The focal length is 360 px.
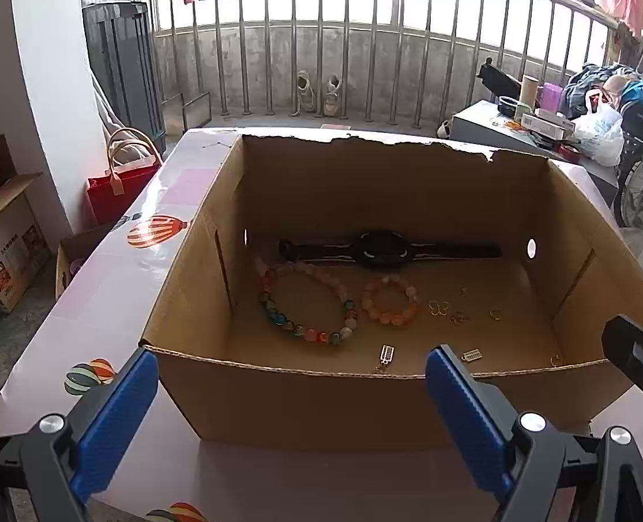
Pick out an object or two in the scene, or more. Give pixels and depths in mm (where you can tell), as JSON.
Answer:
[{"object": "open cardboard box", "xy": [324, 401], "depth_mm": 143}, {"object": "orange bead bracelet", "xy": [390, 300]}, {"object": "multicoloured bead bracelet", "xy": [304, 302]}, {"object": "black watch", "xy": [382, 249], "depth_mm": 330}]

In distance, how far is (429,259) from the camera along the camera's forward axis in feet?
1.117

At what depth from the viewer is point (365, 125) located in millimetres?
1956

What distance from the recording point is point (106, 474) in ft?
0.204

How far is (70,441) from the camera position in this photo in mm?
57

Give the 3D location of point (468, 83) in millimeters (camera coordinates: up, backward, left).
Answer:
(1033, -1768, -886)

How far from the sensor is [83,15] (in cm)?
76.1

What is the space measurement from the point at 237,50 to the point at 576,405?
7.218ft

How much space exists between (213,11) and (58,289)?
176.7 centimetres

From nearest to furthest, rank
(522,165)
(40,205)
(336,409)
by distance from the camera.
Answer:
(336,409) → (522,165) → (40,205)

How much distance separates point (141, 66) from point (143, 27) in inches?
7.30

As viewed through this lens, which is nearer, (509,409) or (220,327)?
(509,409)

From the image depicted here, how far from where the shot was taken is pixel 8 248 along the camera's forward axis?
2.540 ft

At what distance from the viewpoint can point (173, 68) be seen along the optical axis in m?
1.867

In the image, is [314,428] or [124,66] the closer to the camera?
[314,428]

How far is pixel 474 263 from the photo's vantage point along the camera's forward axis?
34.2 centimetres

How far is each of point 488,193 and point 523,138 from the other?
30.10 inches

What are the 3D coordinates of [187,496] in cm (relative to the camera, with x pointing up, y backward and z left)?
(-14.8, -17.2, 8.0)
